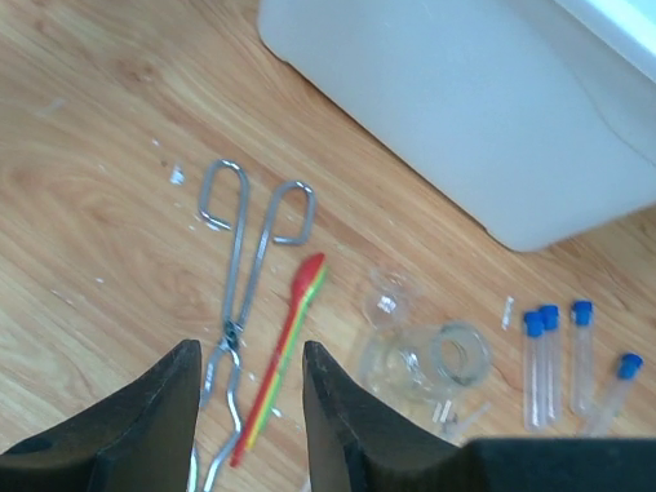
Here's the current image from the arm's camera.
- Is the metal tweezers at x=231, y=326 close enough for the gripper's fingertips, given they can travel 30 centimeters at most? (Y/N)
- Y
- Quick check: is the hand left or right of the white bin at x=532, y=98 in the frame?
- left
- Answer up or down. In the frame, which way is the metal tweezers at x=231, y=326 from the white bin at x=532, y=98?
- down
